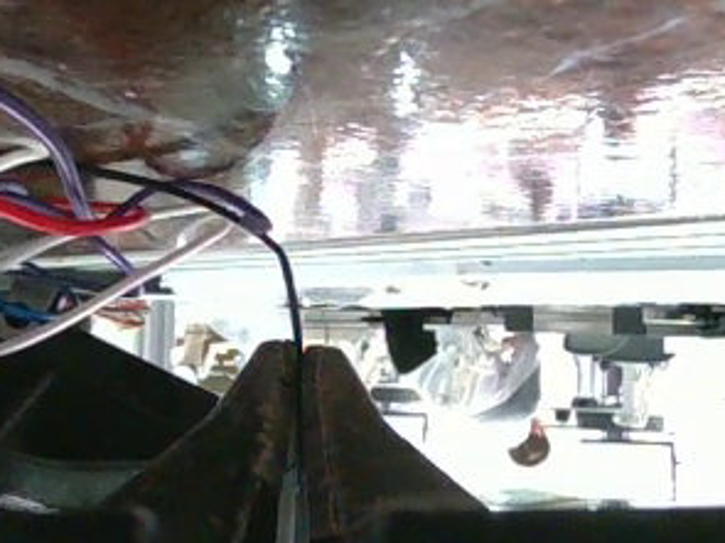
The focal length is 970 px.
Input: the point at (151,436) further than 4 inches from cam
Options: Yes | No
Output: Yes
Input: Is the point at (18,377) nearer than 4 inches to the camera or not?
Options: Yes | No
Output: No
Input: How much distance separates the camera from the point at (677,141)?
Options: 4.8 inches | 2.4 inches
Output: 4.8 inches
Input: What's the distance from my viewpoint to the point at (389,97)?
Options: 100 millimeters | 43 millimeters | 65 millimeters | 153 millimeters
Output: 100 millimeters
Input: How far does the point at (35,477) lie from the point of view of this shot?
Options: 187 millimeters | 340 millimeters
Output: 187 millimeters
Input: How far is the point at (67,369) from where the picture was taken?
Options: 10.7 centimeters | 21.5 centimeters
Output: 21.5 centimeters
